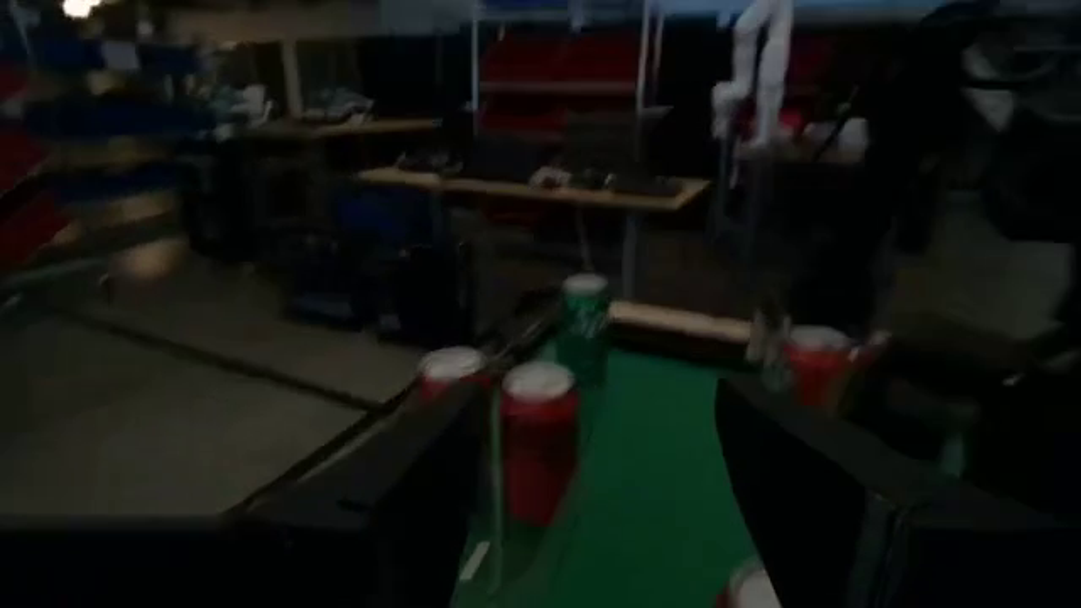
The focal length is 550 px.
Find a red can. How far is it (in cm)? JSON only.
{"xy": [537, 406], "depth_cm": 41.4}
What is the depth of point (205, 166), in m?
3.555
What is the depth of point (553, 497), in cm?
44.0
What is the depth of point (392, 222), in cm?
322.6
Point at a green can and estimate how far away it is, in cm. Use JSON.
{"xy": [586, 296], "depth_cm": 65.3}
